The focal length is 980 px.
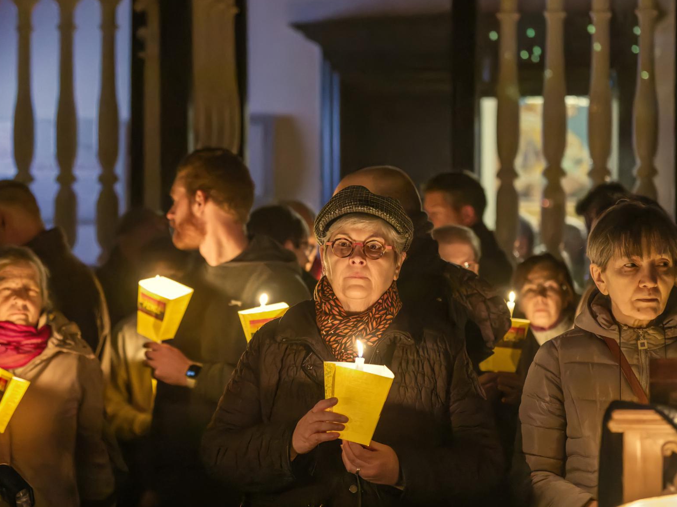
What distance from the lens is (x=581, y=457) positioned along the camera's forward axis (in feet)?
8.06

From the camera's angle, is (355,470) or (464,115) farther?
(464,115)

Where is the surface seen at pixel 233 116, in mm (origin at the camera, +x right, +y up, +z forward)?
(-621, 810, 5789)

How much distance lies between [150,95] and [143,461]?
2.91 meters

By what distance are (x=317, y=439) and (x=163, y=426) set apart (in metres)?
1.26

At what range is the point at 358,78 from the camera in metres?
8.85

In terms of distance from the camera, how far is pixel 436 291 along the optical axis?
2767 millimetres

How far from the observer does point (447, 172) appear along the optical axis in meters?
4.57

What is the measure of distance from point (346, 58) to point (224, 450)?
6525 millimetres

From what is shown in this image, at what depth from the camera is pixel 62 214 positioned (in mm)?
6007

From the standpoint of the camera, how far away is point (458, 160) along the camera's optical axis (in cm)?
545

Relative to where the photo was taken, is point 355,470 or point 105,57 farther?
point 105,57

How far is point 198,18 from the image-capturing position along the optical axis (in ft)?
18.3

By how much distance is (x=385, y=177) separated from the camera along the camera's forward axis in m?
2.99

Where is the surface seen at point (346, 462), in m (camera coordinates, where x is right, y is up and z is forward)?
(0.02, -0.50, 2.34)

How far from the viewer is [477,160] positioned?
18.0 ft

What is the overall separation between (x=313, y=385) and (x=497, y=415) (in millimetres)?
1081

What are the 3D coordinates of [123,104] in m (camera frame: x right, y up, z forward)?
(-2.09, 1.45, 9.50)

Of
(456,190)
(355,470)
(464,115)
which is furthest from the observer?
(464,115)

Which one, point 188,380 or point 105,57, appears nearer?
point 188,380

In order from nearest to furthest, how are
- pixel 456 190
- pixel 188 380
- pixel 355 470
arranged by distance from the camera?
pixel 355 470 → pixel 188 380 → pixel 456 190

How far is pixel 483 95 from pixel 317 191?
5.43 feet

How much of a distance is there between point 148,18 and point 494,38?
10.0 ft
